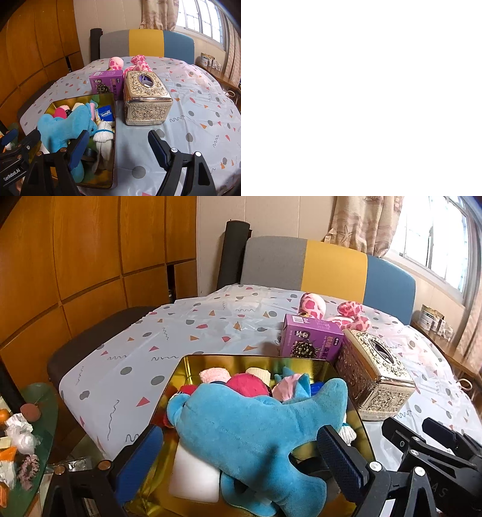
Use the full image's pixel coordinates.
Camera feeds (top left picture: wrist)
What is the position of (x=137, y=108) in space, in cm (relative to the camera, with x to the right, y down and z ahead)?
(4.4, 0.7, 21.2)

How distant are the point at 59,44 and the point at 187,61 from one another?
5.090 ft

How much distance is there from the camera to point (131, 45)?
0.838 meters

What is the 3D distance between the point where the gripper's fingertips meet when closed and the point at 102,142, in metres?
0.081

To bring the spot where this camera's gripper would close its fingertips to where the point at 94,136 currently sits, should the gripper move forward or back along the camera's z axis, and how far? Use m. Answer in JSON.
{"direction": "forward", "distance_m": 0.066}

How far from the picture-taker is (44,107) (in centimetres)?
40.3

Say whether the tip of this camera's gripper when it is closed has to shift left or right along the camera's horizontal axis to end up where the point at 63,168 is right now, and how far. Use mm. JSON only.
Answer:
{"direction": "left", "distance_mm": 42}

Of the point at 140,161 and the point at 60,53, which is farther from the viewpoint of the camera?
the point at 60,53

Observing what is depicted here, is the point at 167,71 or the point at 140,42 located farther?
the point at 140,42

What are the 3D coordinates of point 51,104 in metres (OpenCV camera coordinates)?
(-0.281, -0.002, 0.315)

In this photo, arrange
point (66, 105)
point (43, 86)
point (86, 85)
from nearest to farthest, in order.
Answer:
1. point (66, 105)
2. point (86, 85)
3. point (43, 86)

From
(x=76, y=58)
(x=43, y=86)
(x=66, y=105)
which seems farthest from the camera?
(x=76, y=58)

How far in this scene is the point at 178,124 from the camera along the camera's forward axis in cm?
24.5

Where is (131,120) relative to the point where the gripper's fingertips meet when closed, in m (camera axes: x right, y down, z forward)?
(0.033, 0.003, 0.111)

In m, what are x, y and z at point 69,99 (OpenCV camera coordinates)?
(-0.191, -0.025, 0.325)

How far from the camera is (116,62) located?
382 mm

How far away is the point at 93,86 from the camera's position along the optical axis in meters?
0.329

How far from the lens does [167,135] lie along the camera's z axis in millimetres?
224

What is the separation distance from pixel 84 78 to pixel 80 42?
1.136 metres

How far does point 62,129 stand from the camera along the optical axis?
0.152m

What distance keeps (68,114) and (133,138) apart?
0.191 m

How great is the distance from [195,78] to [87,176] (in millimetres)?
694

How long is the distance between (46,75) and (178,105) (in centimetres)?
123.5

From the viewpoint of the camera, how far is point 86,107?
0.175m

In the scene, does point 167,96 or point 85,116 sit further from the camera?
point 167,96

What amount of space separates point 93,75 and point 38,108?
41.4 cm

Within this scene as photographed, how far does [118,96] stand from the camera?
1.134ft
